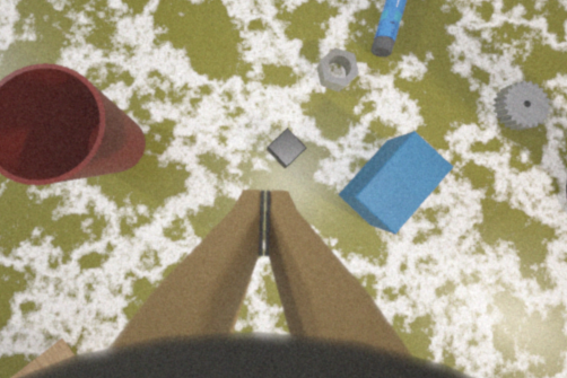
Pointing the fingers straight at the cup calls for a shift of 16.2cm left and 3.3cm up.
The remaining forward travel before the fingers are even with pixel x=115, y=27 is 16.0cm.
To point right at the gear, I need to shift 23.5cm right and 4.9cm up.
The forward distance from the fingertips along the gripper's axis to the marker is 15.5cm.
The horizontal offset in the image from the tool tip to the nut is 7.1cm right.
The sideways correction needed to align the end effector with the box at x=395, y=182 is 9.8cm right.
